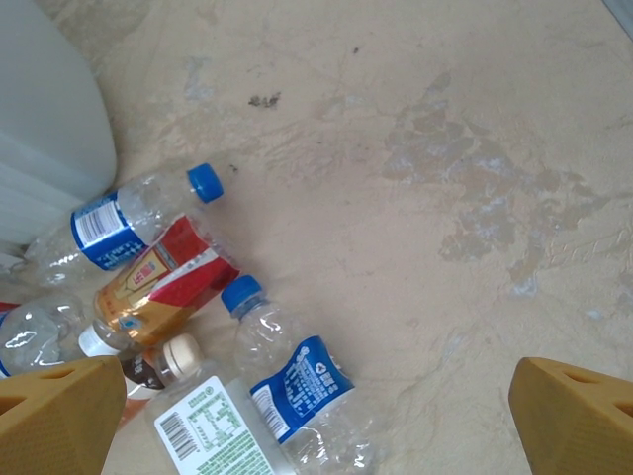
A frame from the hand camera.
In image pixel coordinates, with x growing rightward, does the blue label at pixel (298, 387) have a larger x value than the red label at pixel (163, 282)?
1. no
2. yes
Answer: 2. yes
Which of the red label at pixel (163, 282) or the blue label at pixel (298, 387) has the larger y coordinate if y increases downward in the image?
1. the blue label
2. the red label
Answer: 1. the blue label
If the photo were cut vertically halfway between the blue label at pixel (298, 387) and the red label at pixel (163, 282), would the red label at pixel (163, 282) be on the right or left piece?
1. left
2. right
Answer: 1. left
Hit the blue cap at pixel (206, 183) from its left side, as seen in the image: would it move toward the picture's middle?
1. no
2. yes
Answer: 2. yes
